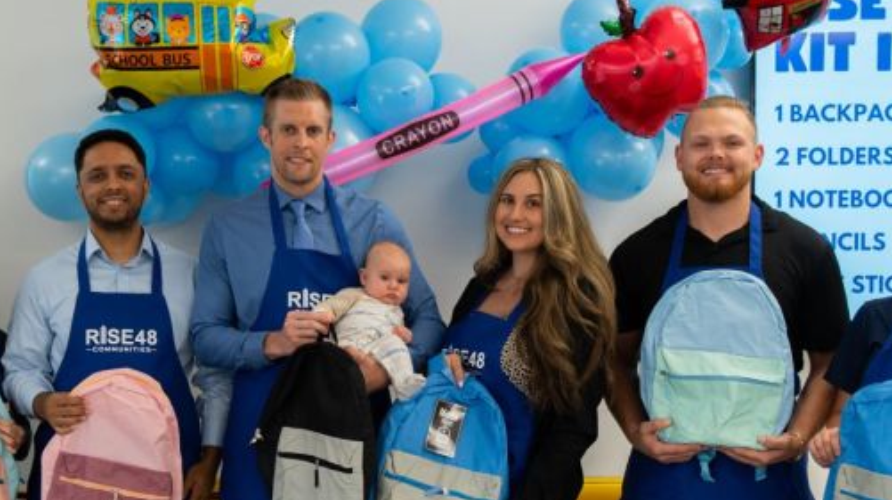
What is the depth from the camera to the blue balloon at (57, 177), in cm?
373.2
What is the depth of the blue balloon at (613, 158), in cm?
369.3
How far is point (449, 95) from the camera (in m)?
3.79
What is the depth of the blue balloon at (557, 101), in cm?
372.1
